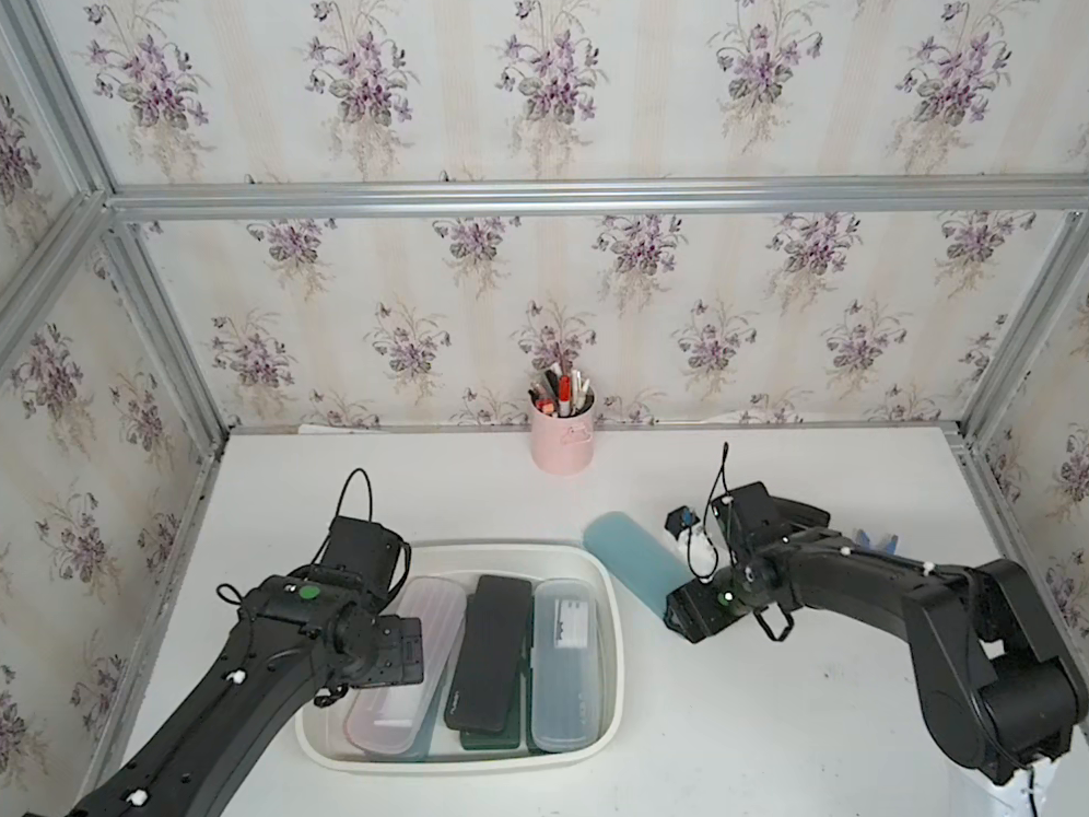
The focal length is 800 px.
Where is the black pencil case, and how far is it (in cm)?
(493, 630), 95.5 cm
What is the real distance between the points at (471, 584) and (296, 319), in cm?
45.5
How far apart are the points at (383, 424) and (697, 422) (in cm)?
49.5
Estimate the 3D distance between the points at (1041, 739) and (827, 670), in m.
0.41
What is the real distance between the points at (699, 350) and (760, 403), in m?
0.15
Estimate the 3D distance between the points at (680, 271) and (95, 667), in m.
0.89
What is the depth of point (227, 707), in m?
0.50
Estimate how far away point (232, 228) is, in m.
1.01
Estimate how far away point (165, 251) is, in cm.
102.0
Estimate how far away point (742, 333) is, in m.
1.16
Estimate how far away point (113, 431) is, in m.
1.01
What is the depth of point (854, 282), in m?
1.09
